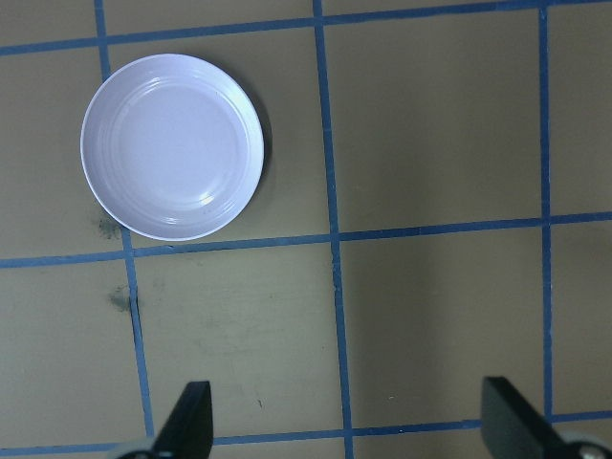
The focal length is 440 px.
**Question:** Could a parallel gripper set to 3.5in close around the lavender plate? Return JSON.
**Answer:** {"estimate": false}

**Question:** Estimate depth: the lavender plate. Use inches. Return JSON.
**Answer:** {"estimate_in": 19.5}

